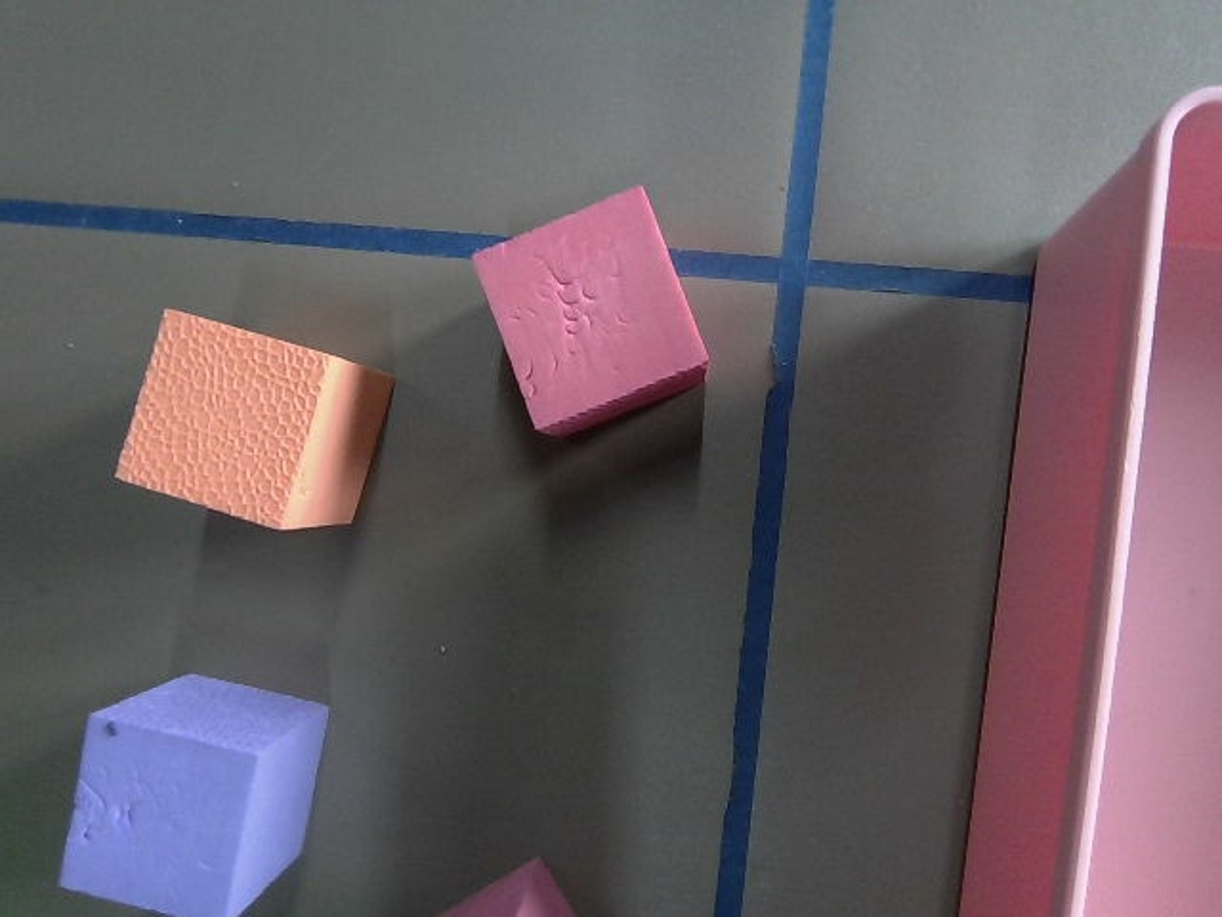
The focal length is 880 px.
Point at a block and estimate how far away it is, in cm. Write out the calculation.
Pixel: (600, 335)
Opposite edges: (506, 347), (679, 281)
Size in pixels = sqrt((679 - 506)^2 + (347 - 281)^2) = 185 px
Real size ≈ 5.9 cm
Depth = focal length * real size / size in pixels = 880 * 5.9 / 185 = 28.1 cm
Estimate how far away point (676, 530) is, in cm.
33.6
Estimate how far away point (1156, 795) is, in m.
0.316
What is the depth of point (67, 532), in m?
0.358
